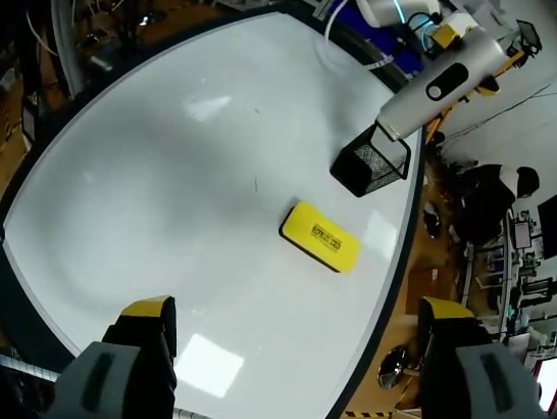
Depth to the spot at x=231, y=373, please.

The camera is 7.9 inches from the spot at x=231, y=373.

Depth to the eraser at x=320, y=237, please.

The camera is 10.5 inches from the eraser at x=320, y=237.

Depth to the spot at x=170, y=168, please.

The camera is 9.7 inches from the spot at x=170, y=168.

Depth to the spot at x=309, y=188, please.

The camera is 12.2 inches from the spot at x=309, y=188.

